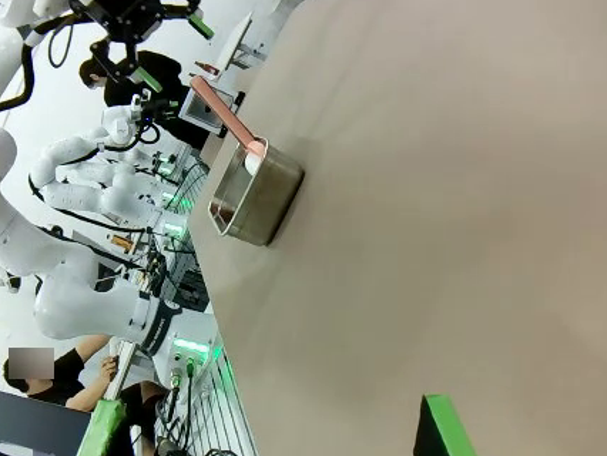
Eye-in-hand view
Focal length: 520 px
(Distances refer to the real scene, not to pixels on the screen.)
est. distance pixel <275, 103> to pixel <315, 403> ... 25.8 inches
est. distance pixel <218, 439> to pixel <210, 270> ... 12.9 inches
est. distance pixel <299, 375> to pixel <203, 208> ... 29.1 inches
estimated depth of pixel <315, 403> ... 14.8 inches
